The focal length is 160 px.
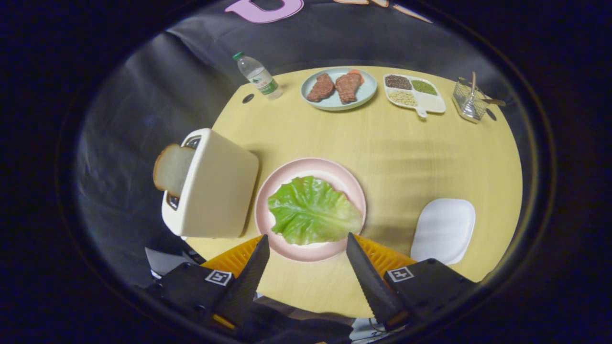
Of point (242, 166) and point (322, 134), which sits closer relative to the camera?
point (242, 166)

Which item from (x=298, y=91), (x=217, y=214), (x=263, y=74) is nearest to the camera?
(x=217, y=214)

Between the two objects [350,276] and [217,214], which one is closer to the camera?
[350,276]

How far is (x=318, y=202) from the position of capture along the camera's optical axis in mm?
272

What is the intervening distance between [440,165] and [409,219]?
0.145 meters

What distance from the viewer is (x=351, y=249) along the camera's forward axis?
0.127m

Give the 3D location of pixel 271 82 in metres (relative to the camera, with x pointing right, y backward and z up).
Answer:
(-0.119, -0.382, 0.333)

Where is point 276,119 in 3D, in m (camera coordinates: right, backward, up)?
(-0.096, -0.409, 0.192)

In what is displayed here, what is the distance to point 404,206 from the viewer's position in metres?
0.243

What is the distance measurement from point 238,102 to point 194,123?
28.3 centimetres

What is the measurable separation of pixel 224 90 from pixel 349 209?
0.865m

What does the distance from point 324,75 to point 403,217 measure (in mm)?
488

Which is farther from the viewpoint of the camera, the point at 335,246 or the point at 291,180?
the point at 291,180

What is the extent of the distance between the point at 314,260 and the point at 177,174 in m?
0.301

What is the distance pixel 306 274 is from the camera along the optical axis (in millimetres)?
255

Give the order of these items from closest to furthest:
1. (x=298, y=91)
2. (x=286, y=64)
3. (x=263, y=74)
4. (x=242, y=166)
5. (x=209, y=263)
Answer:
(x=209, y=263), (x=242, y=166), (x=263, y=74), (x=298, y=91), (x=286, y=64)

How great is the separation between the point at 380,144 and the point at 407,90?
0.706 ft

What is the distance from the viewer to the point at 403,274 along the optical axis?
0.198 ft

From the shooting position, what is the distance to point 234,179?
293mm

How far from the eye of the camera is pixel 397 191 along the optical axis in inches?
10.07

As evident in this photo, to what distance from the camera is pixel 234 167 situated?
0.288 m

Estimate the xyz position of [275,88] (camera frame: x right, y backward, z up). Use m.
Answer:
(-0.111, -0.408, 0.323)

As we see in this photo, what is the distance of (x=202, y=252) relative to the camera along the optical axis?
353 millimetres
